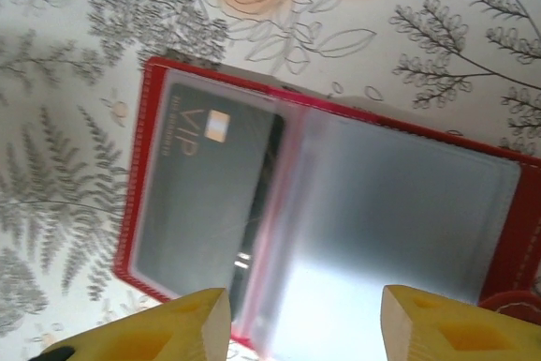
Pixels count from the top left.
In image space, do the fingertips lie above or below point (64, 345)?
above
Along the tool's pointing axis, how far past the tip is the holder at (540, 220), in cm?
2.1
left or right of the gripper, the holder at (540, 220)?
right
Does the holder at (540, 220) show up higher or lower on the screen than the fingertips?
higher
